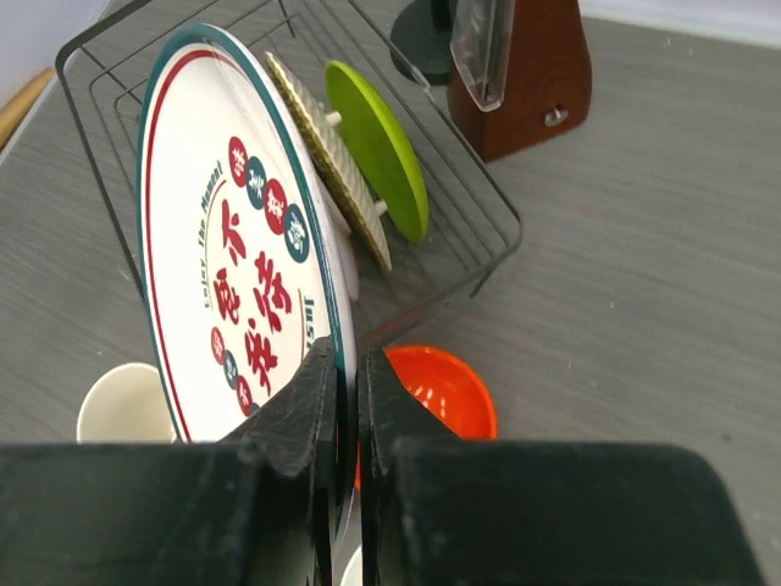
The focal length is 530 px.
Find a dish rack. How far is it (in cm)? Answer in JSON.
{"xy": [315, 31], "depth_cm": 57.5}
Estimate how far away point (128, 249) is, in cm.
53.5
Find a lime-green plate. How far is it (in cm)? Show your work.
Pixel: (372, 133)
Opposite edges: (332, 61), (426, 229)
Apparent span = sqrt((426 - 332)^2 + (229 - 61)^2) = 193 px
Actual span: about 13.6 cm
Depth = focal length * actual span / apparent span = 530 * 13.6 / 193 = 37.3 cm
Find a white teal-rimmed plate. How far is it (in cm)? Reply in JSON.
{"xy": [247, 299], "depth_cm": 20.6}
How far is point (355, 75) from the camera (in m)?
0.350
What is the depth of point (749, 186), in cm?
41.2
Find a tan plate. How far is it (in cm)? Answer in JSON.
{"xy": [365, 226], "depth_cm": 34.8}
